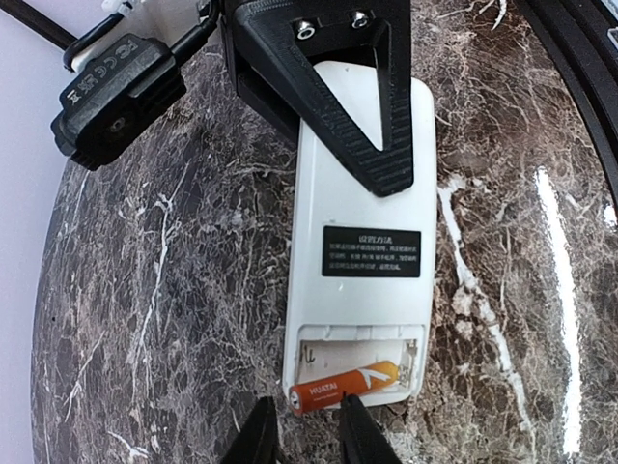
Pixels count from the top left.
Query: fingertips to the battery at [321, 393], forward component along the gripper's axis only, in centimeters? Tell me briefly.
Result: About 0.9 cm along the axis.
Query: Give the lateral move that would center the gripper on the battery at [321, 393]. Report lengths in centimeters. Tell me briefly.
Result: Estimate: 0.4 cm right.
